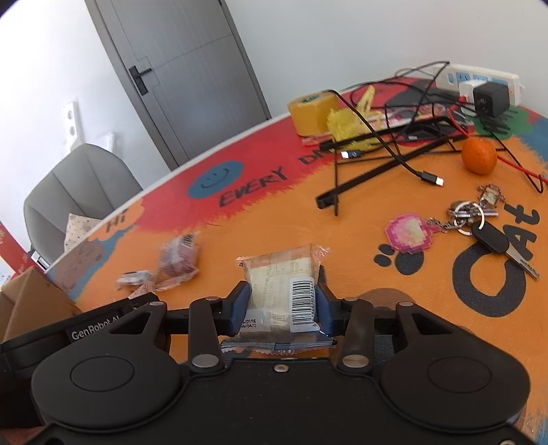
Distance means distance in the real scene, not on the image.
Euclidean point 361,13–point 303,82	0.62 m
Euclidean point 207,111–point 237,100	0.23 m
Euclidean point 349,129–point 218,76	1.65 m
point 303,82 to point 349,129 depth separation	0.83 m
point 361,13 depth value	0.53 m
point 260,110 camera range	1.83 m
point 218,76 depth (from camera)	1.56 m
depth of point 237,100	1.72 m
